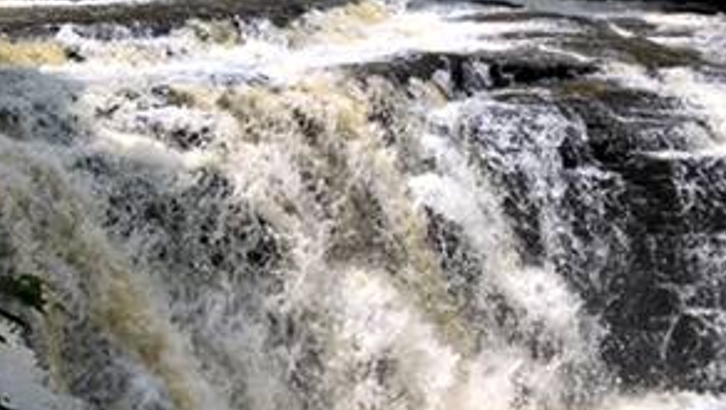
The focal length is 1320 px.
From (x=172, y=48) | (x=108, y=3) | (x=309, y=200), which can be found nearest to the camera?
(x=309, y=200)

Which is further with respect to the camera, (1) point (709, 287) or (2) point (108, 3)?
(2) point (108, 3)

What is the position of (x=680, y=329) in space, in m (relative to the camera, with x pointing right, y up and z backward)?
(1.46, -0.57, -6.10)

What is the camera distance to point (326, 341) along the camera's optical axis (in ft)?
18.5

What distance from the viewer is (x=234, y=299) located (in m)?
5.54

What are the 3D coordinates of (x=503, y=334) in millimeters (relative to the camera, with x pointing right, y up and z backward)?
(639, -587, -6037)

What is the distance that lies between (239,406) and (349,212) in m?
1.16

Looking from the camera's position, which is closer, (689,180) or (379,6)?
(689,180)

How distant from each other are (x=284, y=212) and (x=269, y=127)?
0.43m

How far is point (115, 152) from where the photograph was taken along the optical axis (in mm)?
5555

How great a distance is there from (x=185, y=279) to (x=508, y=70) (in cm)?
251

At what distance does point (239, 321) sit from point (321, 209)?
0.74 meters

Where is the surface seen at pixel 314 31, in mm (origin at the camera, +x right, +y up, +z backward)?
(-300, 1076, -8102)

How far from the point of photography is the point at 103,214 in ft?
17.6

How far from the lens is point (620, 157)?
6423 mm

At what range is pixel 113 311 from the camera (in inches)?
202

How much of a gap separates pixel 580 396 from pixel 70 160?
8.03 ft

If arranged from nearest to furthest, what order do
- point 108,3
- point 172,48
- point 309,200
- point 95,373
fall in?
point 95,373
point 309,200
point 172,48
point 108,3

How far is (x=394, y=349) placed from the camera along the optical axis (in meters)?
5.72

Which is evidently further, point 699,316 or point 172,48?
point 172,48

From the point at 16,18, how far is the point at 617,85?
11.3 feet

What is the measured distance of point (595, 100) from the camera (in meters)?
6.83

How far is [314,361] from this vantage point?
18.3 feet
